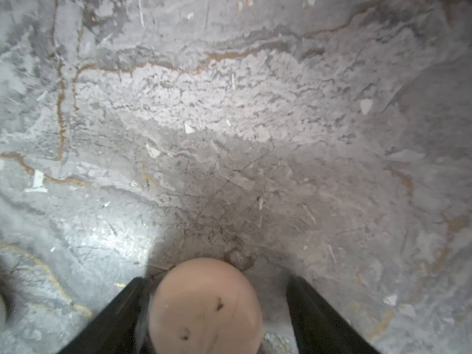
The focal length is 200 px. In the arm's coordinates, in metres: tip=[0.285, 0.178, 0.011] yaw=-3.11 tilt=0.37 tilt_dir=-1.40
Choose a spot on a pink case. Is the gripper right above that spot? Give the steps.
Pink case: at (205, 303)
Going straight down, the gripper lands at: (220, 287)
Gap right in the picture ≈ -0.005 m
Gap up in the picture ≈ 0.007 m (as if seen from straight overhead; perspective puts the point's pixel below the landing spot)
Picture right, in the arm's axes = (cos(yaw), sin(yaw)) = (cos(-3.11), sin(-3.11)) = (-1.000, -0.032)
Picture up, in the arm's axes = (-sin(yaw), cos(yaw)) = (0.032, -1.000)
Move = gap right × picture right + gap up × picture up = -0.005 × (-1.000, -0.032) + 0.007 × (0.032, -1.000) = (0.005, -0.007) m
Target = tip + move = (0.285, 0.178) + (0.005, -0.007) = (0.290, 0.171) m
Length of the move = √(0.005² + (-0.007)²) = 0.009 m
Lined up (within 0.02 m)? 0.009 < 0.02, so yes
